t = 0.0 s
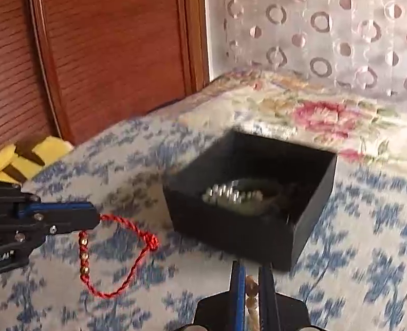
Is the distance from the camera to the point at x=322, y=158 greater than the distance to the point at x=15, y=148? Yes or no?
No
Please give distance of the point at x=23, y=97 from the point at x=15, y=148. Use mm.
285 millimetres
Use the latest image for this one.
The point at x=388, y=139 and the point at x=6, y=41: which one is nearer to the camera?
The point at x=6, y=41
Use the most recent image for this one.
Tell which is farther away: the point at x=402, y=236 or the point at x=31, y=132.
The point at x=31, y=132
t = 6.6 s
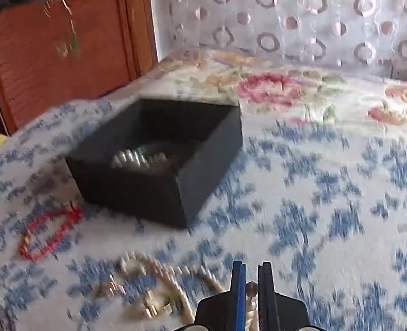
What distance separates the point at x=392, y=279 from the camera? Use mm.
188 millimetres
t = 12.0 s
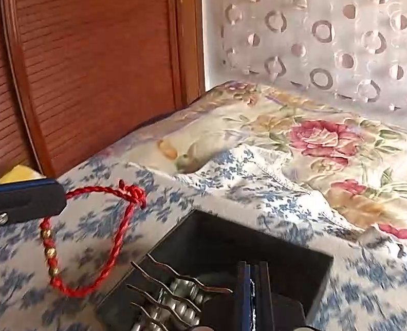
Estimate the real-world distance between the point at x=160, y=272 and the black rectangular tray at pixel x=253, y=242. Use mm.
80 millimetres
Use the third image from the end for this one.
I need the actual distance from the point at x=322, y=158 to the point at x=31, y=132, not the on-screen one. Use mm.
935 millimetres
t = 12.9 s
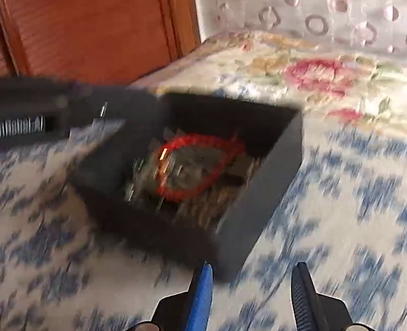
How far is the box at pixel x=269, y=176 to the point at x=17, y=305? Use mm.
214 millimetres
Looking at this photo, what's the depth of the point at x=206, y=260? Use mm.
171 millimetres
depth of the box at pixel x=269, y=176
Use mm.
194 millimetres
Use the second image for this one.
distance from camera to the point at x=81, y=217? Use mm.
292 millimetres
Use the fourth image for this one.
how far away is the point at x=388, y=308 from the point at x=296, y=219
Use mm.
90 millimetres
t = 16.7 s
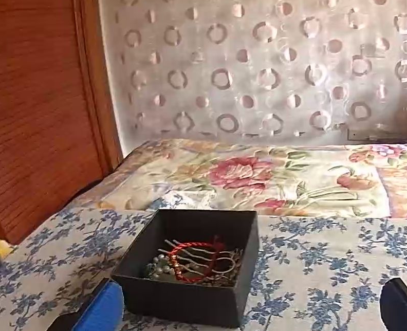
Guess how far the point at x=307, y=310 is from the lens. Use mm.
277 millimetres
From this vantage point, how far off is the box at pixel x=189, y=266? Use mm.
335 millimetres
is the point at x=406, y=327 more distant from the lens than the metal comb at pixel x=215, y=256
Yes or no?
No
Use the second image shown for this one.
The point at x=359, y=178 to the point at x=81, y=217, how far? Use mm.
276 millimetres
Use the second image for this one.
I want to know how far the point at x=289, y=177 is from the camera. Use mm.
299 millimetres
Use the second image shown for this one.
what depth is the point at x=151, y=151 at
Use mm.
358 millimetres
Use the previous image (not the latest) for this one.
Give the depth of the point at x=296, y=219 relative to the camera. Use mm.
214 millimetres
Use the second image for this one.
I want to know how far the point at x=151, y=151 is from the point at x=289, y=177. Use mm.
157 millimetres
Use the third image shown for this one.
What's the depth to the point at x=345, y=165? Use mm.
929 millimetres
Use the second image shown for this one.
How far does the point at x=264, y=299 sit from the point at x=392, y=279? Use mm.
156 millimetres
